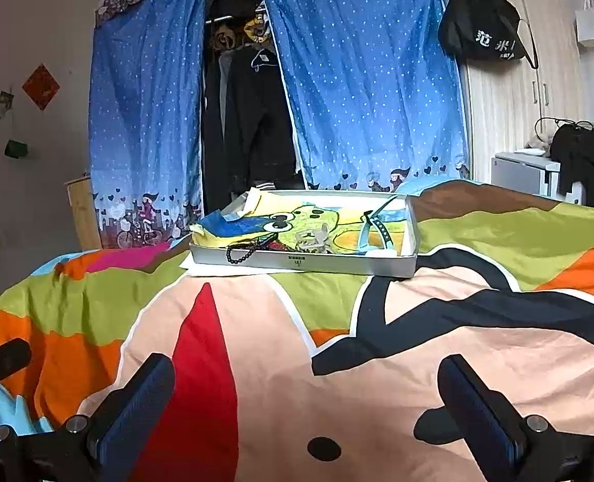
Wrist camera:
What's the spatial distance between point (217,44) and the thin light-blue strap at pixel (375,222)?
108.3 cm
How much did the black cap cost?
Can't tell from a photo.
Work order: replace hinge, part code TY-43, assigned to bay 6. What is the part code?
The part code is TY-43.
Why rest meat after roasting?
Resting lets the juices settle back into the meat, so less runs out when it is cut.
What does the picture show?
A shallow box holding a colorful cloth and small items sits on a bright patterned bedspread, with blue curtains and hanging clothes behind it.
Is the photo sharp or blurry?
It is fairly clear overall, though a little grainy and soft in the background.
